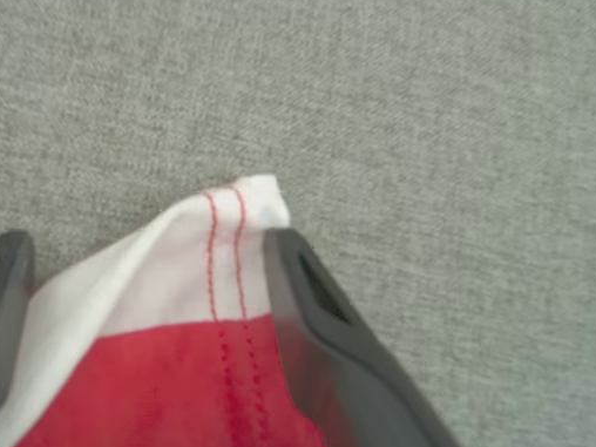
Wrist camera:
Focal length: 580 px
- camera to the spot at pixel x=131, y=324 distance pls
- About 0.10 m
- Which is at less depth: the spot at pixel x=36, y=323 or the spot at pixel x=587, y=86?
- The spot at pixel x=36, y=323
- Is distance camera to the spot at pixel x=468, y=109 smaller than 0.2 m?
- Yes
- Ranking the spot at pixel x=79, y=117 and the spot at pixel x=500, y=88 by distance from the camera, which comes out farther?
- The spot at pixel x=500, y=88
- Find the real distance, not the image one, between the spot at pixel x=36, y=323 and the spot at pixel x=500, y=88.
- About 0.11 m
